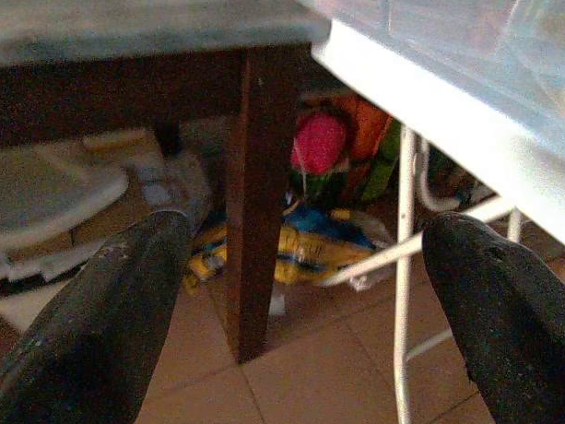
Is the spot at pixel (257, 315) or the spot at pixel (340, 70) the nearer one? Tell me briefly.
Looks like the spot at pixel (340, 70).
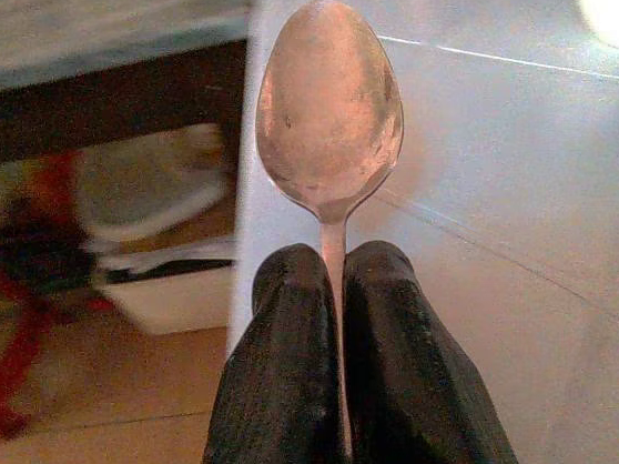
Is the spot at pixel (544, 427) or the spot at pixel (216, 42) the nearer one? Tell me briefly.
Looks like the spot at pixel (544, 427).
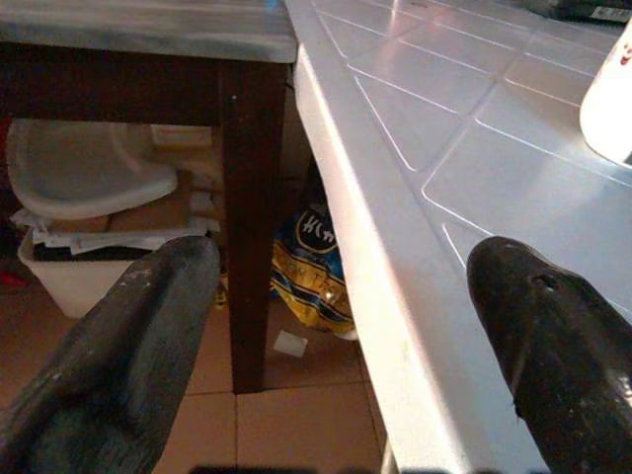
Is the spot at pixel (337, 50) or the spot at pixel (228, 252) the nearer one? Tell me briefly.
Looks like the spot at pixel (337, 50).
